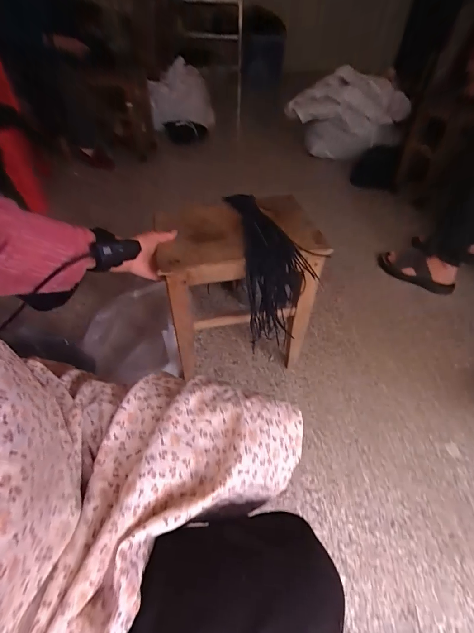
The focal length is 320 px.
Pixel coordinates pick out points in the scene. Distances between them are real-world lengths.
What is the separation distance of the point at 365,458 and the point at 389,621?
0.895 ft

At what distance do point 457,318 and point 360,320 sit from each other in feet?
1.000

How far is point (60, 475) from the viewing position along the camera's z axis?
10.77 inches

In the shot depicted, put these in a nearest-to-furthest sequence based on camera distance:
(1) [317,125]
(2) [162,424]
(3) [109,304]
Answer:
(2) [162,424] → (3) [109,304] → (1) [317,125]

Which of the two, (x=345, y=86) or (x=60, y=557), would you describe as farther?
(x=345, y=86)

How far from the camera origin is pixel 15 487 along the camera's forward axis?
19.9 cm

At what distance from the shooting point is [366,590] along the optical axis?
0.577m

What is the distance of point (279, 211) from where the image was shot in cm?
73.0

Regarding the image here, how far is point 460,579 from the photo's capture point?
1.939 feet

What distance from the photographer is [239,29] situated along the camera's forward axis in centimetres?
163.3

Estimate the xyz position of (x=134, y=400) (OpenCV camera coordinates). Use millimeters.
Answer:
(-111, 91, 348)

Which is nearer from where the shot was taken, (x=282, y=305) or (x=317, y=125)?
(x=282, y=305)

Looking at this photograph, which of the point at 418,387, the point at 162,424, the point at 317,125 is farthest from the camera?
the point at 317,125

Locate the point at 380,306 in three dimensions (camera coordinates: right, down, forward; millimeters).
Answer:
(461, -33, 1039)

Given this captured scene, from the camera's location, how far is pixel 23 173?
1463mm

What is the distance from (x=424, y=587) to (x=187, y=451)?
59.2 centimetres

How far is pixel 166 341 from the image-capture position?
0.901 m

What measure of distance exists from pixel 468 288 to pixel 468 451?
572 millimetres

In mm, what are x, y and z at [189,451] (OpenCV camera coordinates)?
(-46, 130, 312)

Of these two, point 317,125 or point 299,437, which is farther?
point 317,125

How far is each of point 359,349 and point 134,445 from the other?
0.773 metres

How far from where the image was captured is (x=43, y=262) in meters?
0.423

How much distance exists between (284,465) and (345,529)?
432 millimetres
